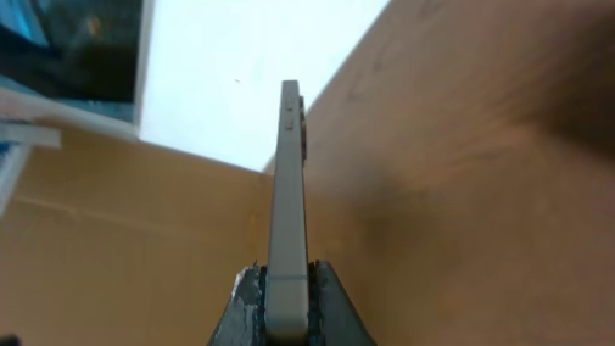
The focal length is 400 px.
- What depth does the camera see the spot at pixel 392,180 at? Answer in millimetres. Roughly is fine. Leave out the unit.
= 475
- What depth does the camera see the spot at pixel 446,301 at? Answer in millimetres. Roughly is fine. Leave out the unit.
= 351
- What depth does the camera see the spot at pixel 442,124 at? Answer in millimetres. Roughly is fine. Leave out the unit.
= 416
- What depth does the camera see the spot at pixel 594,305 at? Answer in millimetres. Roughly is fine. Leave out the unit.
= 244
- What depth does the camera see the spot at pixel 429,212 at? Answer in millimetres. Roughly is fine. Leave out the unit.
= 400
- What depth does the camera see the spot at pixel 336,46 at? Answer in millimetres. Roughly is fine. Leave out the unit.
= 695
